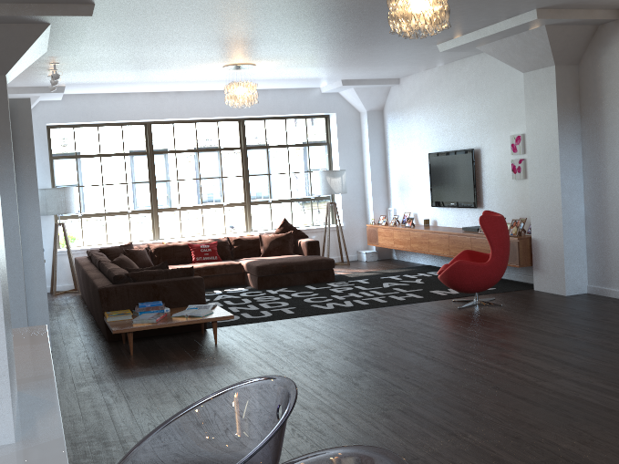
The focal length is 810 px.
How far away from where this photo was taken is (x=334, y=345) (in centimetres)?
720

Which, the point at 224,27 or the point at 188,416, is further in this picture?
the point at 224,27

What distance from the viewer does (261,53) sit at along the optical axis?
953 cm

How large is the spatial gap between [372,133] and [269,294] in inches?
171

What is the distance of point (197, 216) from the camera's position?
44.2 feet

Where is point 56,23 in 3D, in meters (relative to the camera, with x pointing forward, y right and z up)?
(6.67, -2.09, 1.72)

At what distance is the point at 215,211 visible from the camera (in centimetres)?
1358

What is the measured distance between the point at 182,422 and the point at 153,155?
11.4m

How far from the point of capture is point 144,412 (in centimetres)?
547

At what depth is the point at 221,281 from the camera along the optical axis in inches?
454

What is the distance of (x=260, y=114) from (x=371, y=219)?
260 cm

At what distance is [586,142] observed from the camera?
884 centimetres

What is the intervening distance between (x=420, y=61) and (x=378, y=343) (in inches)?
209

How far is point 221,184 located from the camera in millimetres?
13552

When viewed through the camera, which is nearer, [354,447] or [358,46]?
[354,447]

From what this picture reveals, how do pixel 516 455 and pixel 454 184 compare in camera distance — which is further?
pixel 454 184

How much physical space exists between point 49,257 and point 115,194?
144 centimetres

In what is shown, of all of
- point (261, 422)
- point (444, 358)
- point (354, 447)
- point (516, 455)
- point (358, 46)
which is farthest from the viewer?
point (358, 46)

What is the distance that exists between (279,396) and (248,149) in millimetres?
11841

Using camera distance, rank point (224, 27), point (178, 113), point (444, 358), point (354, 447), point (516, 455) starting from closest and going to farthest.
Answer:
point (354, 447) < point (516, 455) < point (444, 358) < point (224, 27) < point (178, 113)

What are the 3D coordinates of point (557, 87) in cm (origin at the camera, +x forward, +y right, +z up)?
(878, 271, 159)

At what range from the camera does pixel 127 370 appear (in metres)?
6.75

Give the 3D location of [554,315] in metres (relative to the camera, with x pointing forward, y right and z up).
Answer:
(7.85, 2.39, -0.82)
